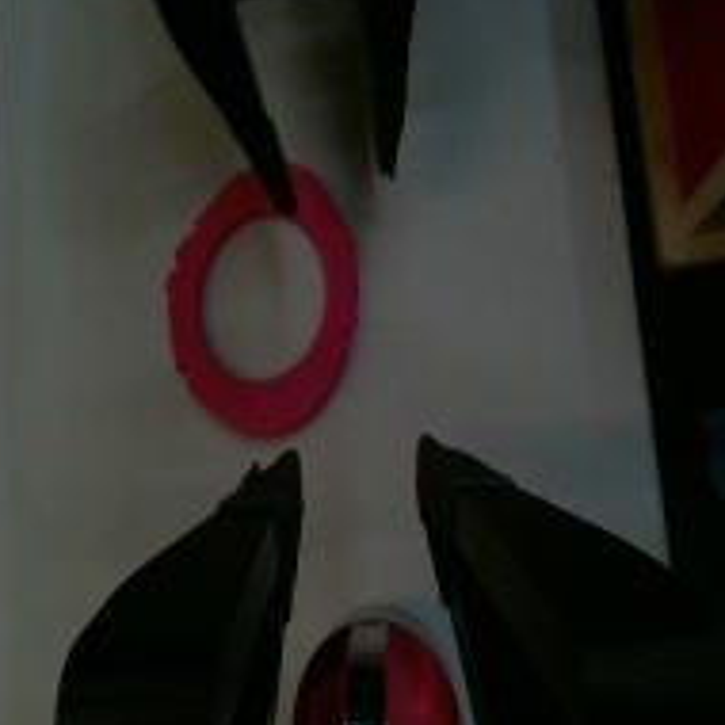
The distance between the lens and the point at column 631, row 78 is 24.6 cm.
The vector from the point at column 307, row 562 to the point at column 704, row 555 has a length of 14.4 cm.
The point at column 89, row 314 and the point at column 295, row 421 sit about 9.7 cm from each other.
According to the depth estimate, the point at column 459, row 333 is 23.5 cm from the camera.
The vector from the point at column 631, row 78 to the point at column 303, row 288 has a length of 14.4 cm.
